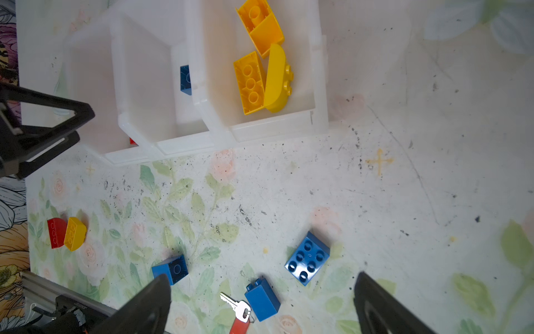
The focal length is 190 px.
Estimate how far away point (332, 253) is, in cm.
22.5
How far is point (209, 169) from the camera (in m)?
0.287
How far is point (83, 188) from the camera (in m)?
0.413
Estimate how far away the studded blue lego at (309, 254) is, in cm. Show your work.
Actual size ~ 5.1 cm
Opposite edges: (293, 275), (321, 241)
Size in the image = sqrt((321 - 293)**2 + (275 - 241)**2) = 44 px
Depth = focal length * actual size / size in the image = 190 * 5.1 / 44 = 22.0 cm
